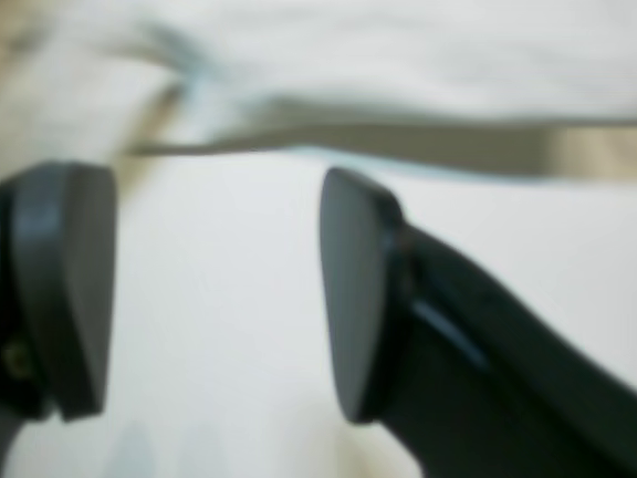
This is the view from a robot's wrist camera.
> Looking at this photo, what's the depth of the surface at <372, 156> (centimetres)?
21.7
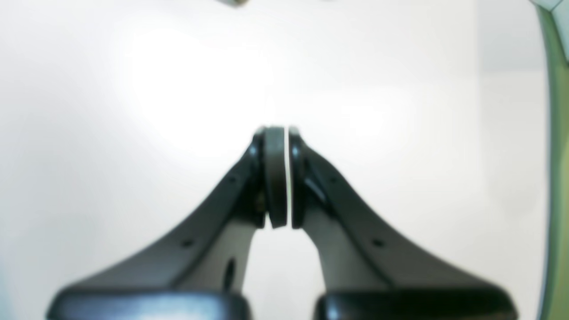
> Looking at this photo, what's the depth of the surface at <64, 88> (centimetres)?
21.7
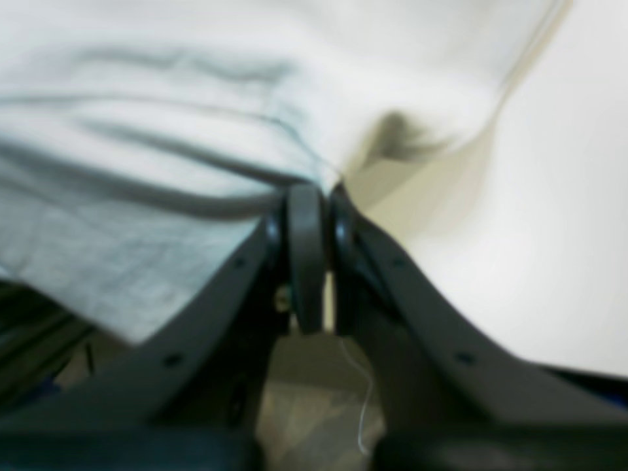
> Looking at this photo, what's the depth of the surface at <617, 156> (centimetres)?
15.9
